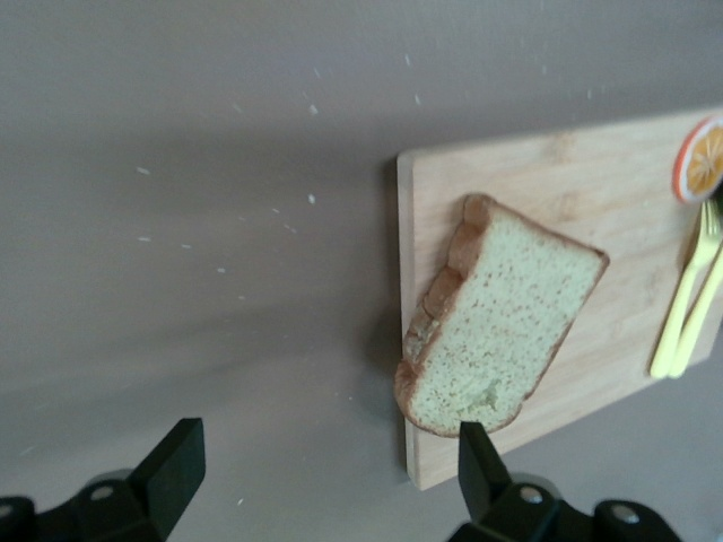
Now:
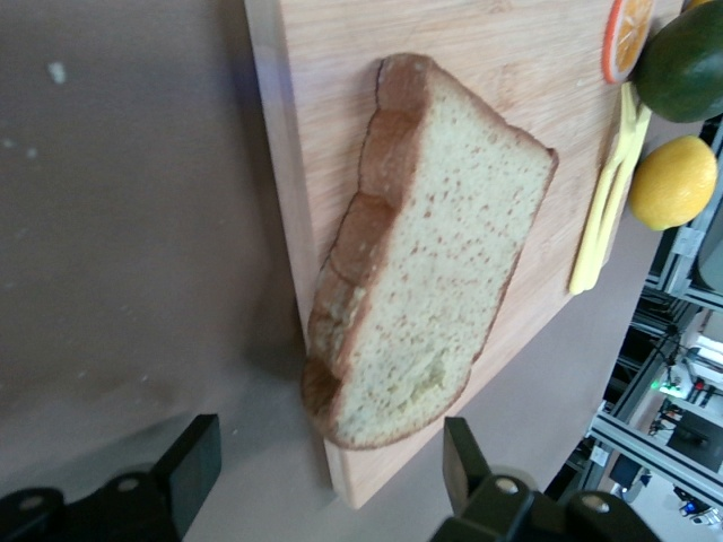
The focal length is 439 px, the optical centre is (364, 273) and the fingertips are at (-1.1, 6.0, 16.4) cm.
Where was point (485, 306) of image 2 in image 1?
[535, 357]
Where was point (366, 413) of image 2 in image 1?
[432, 405]
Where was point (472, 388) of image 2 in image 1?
[533, 429]
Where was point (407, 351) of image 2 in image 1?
[465, 371]
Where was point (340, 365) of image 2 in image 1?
[417, 365]
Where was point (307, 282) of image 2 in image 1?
[408, 313]
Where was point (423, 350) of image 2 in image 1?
[479, 375]
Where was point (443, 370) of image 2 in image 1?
[496, 396]
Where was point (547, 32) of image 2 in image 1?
[606, 171]
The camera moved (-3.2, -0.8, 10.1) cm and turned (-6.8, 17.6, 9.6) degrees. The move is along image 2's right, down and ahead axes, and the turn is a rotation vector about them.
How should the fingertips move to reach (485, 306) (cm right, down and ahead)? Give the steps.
In image 1: (535, 357)
Lens distortion: small
Corrected for the turn = (535, 357) rotated by (6.8, -17.6, -9.6) degrees = (398, 283)
Parallax in x = 398 - 485 = -87 px
Pixels from centre = 398 - 364 = 34 px
Depth = (focal length * move right - pixels from centre * move ahead) / parallax = (439 * (-3.2) - 34 * 10.1) / (-87) = (-1404.8 - 343.4) / (-87) = -1748.2 / (-87) = 20.1 cm
Right of the camera = (x - centre x) * depth / focal length = (485 - 364) * 20.1 / 439 = 5.5 cm
Down from the camera = (y - centre y) * depth / focal length = (306 - 273) * 20.1 / 439 = 1.5 cm
From the fingertips = (right, down, depth) - fingertips = (5.5, 1.5, 20.1) - (-1.1, 6.0, 16.4) = (6.6, -4.5, 3.7) cm
Between the fingers? no
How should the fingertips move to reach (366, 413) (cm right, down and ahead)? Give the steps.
In image 1: (432, 405)
Lens distortion: small
Corrected for the turn = (432, 405) rotated by (6.8, -17.6, -9.6) degrees = (313, 348)
Parallax in y = 348 - 413 = -65 px
Pixels from centre = 348 - 273 = 75 px
Depth = (focal length * move down - pixels from centre * move ahead) / parallax = (439 * (-0.8) - 75 * 10.1) / (-65) = (-351.2 - 757.5) / (-65) = -1108.7 / (-65) = 17.1 cm
Right of the camera = (x - centre x) * depth / focal length = (366 - 364) * 17.1 / 439 = 0.1 cm
Down from the camera = (y - centre y) * depth / focal length = (413 - 273) * 17.1 / 439 = 5.5 cm
From the fingertips = (right, down, depth) - fingertips = (0.1, 5.5, 17.1) - (-1.1, 6.0, 16.4) = (1.2, -0.5, 0.7) cm
Between the fingers? maybe
